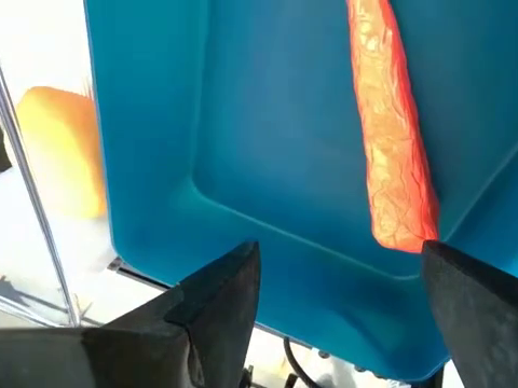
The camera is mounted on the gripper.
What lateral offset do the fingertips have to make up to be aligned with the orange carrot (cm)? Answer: I'd say 2.8 centimeters to the right.
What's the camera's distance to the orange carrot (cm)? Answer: Roughly 15.9 centimeters.
